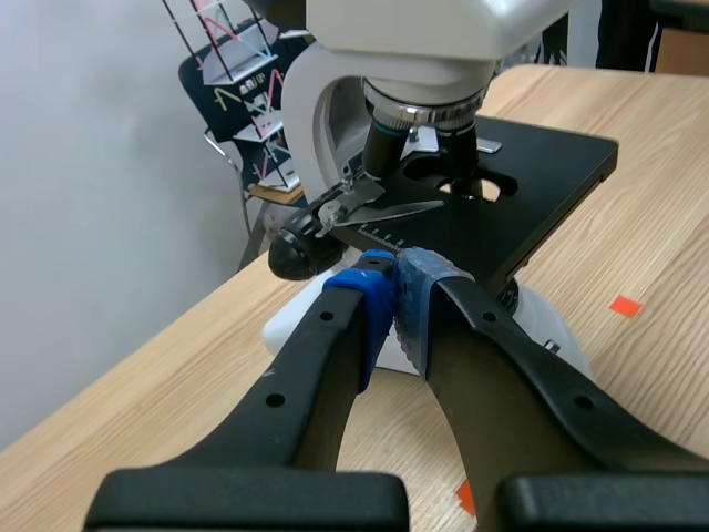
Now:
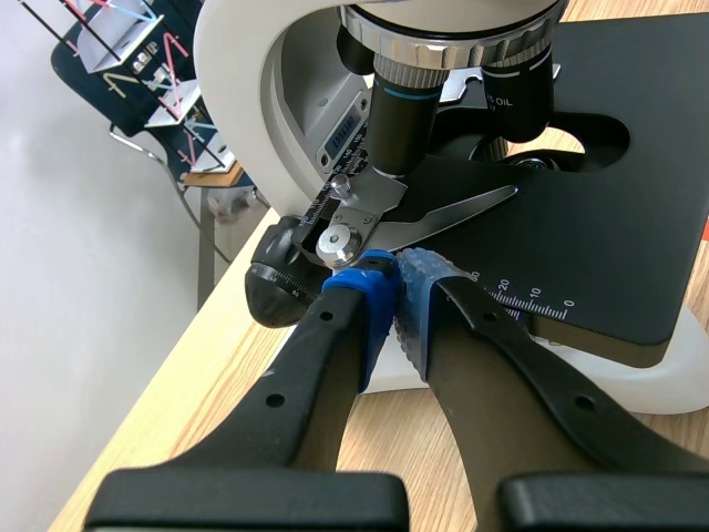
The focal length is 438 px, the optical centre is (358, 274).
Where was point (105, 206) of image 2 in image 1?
[179, 193]
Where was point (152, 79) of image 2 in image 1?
[252, 102]
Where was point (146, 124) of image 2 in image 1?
[235, 135]
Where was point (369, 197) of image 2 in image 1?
[361, 193]
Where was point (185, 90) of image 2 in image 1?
[275, 117]
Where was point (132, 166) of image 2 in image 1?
[211, 167]
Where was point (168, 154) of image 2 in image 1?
[244, 165]
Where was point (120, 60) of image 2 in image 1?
[232, 81]
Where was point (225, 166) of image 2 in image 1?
[288, 187]
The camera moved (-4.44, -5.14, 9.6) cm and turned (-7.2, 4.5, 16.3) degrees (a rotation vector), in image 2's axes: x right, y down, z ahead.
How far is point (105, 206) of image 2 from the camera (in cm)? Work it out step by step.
Same point in image 1: (179, 193)
Lens distortion: small
Without the rotation = (179, 193) rotated by (7.2, -4.5, -16.3) degrees = (108, 194)
Parallax in y = 194 - 206 = -12 px
Pixels from centre = 194 - 274 = -80 px
Depth = (focal length * move down - pixels from centre * move ahead) / parallax = (438 * (-5.14) - (-80) * 9.6) / (-12) = (-2251.32 - (-768)) / (-12) = -1483.32 / (-12) = 123.6 cm
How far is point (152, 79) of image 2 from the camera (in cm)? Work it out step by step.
Same point in image 1: (252, 102)
Lens distortion: small
Without the rotation = (252, 102) rotated by (7.2, -4.5, -16.3) degrees = (152, 76)
Parallax in y = 76 - 79 = -3 px, too small to triangulate
Depth ~ 102.7 cm
